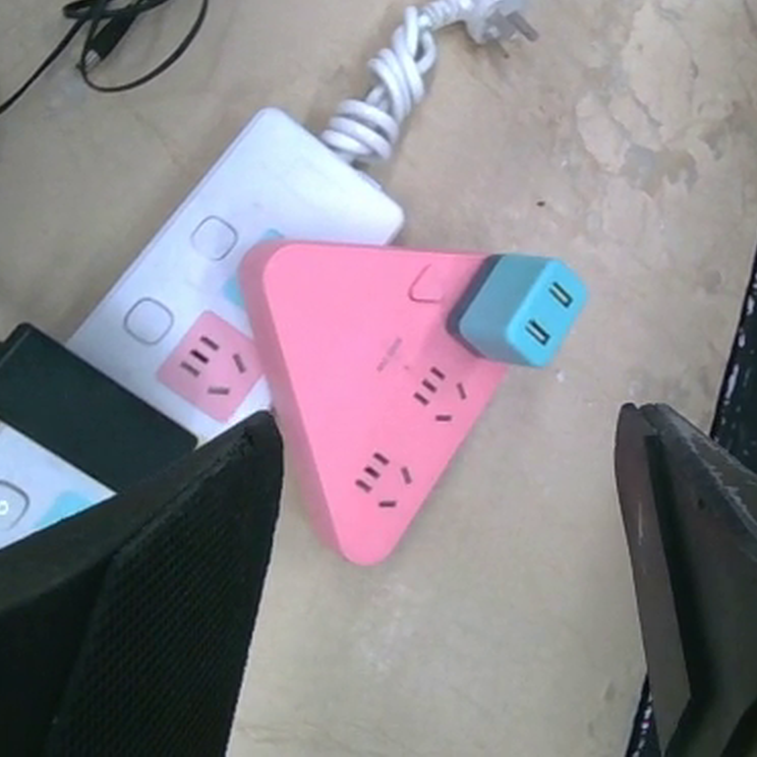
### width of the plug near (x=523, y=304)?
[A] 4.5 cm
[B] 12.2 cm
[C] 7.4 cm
[A]

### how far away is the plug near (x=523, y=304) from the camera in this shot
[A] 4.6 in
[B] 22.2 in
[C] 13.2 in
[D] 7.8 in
[C]

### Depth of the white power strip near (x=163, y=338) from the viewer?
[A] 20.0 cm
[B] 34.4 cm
[B]

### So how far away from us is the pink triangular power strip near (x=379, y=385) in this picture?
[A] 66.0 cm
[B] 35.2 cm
[B]

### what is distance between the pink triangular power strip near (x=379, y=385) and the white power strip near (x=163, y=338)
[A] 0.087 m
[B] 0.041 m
[A]

